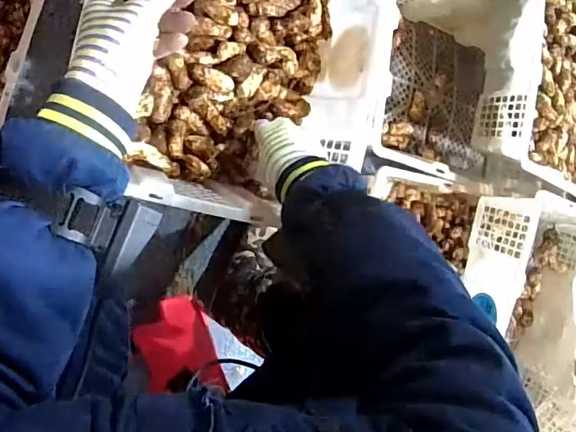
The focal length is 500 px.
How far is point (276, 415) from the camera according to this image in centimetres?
30.4

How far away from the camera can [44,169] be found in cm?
28.4

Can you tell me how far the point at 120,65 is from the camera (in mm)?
319

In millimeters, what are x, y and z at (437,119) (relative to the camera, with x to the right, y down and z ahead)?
(343, -209, 1064)

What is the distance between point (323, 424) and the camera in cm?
28.2

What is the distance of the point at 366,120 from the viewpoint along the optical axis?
619 millimetres

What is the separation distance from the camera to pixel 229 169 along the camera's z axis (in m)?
0.67

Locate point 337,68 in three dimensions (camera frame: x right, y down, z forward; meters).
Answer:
(0.077, -0.204, 0.680)

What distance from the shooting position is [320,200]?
48.5cm

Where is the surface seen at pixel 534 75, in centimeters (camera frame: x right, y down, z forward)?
(43.4, -22.9, 74.6)

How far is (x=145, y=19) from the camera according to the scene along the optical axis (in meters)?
0.33

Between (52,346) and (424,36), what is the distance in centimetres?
99.7

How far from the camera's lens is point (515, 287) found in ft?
2.58
